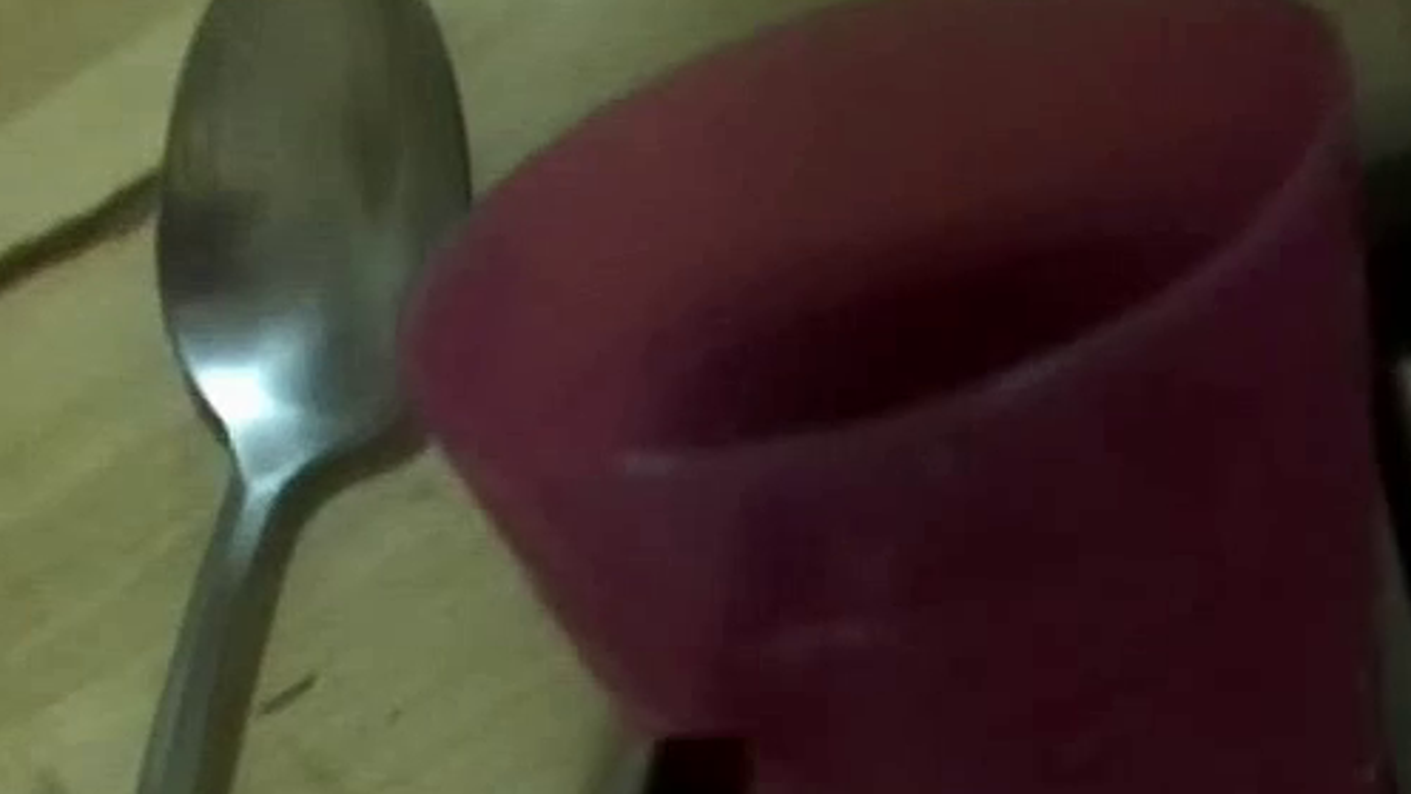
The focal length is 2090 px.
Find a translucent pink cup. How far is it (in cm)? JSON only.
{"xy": [888, 331], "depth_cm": 19.2}
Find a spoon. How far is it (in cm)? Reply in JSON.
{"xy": [320, 118], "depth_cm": 24.6}
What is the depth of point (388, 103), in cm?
24.6
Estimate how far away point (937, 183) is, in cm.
18.9
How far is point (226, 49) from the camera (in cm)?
24.6
